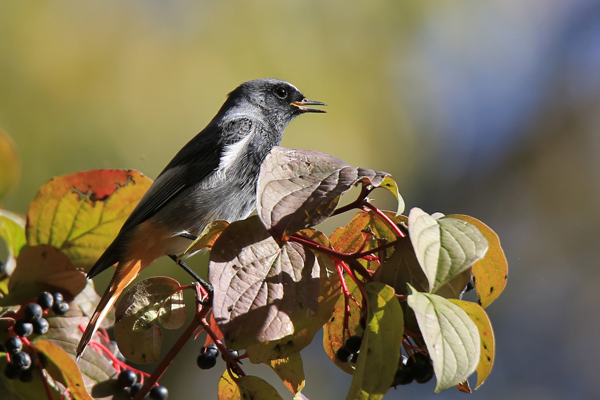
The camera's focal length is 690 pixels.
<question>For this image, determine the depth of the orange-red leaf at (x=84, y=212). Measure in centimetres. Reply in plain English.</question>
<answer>In this image, the depth of the orange-red leaf at (x=84, y=212) is roughly 25.5 centimeters.</answer>
